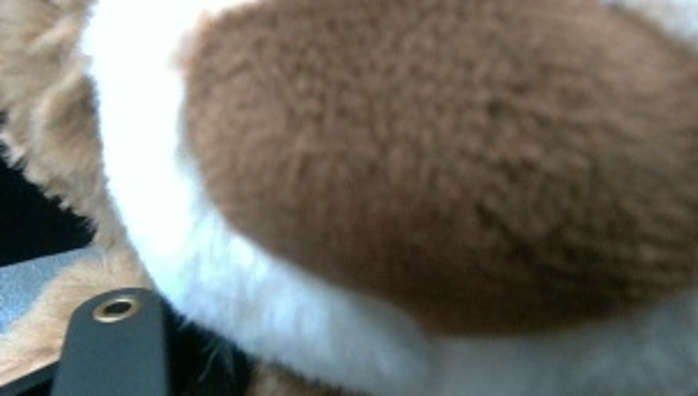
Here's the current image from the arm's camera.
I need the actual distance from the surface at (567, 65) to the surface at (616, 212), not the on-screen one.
0.6 inches.
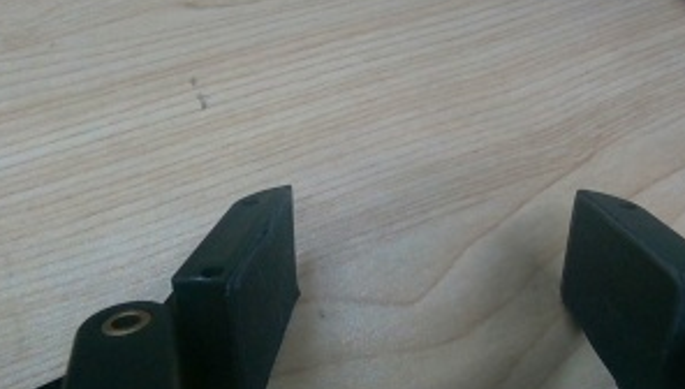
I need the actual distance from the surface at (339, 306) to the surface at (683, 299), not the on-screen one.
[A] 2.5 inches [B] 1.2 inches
A
